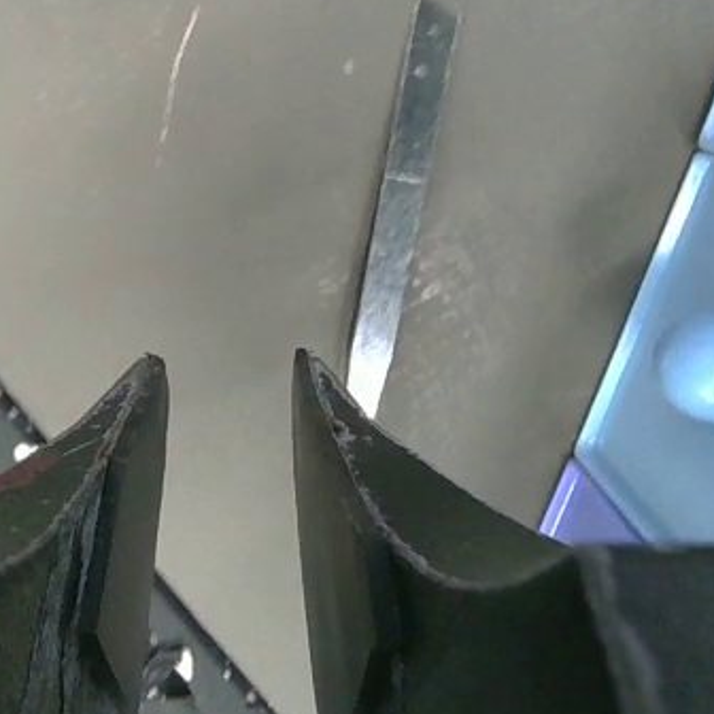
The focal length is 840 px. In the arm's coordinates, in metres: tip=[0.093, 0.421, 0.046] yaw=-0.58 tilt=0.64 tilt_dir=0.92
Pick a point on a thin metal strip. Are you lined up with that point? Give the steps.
Thin metal strip: pixel (400, 190)
Spot straight below the gripper: (224, 317)
Error right in the image ≈ 0.037 m
Error up in the image ≈ 0.028 m
Image right, in the arm's axes = (cos(yaw), sin(yaw)) = (cos(-0.58), sin(-0.58)) = (0.836, -0.548)
Image up, in the arm's axes = (-sin(yaw), cos(yaw)) = (0.548, 0.836)
Move = error right × image right + error up × image up = 0.037 × (0.836, -0.548) + 0.028 × (0.548, 0.836) = (0.046, 0.003) m
Goal = tip + move = (0.093, 0.421) + (0.046, 0.003) = (0.139, 0.424) m
Distance to move = √(0.046² + 0.003²) = 0.046 m
Lined up (within 0.02 m)? 0.046 ≥ 0.02, so no
